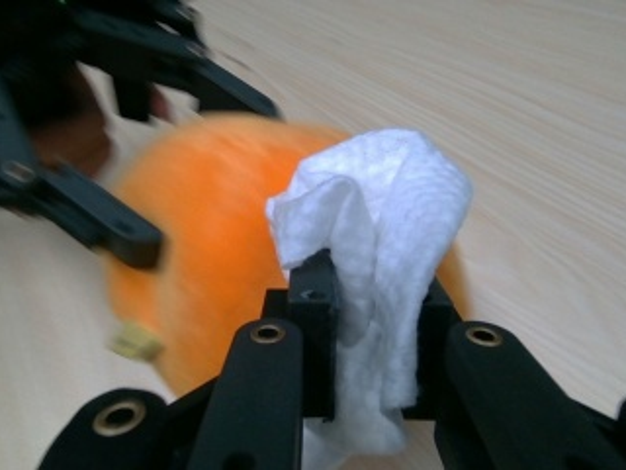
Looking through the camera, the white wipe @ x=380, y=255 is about 8cm away.
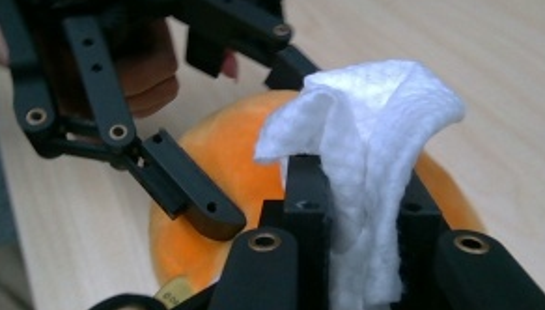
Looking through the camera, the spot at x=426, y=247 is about 7cm away.
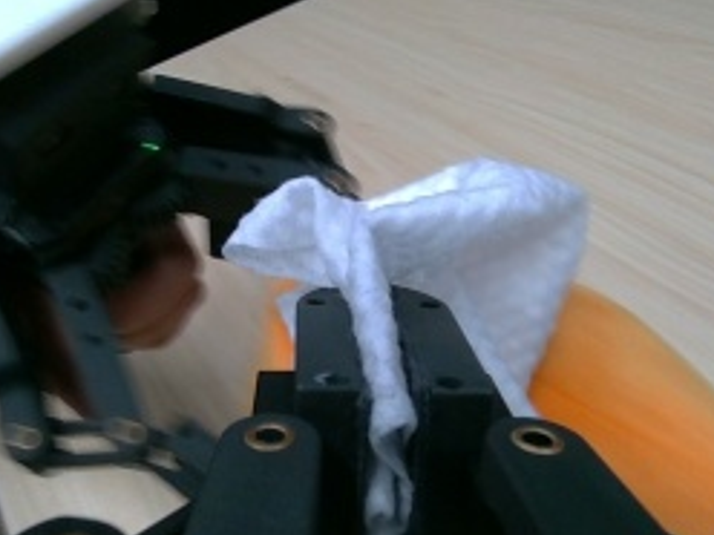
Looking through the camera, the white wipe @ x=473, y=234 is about 10cm away.
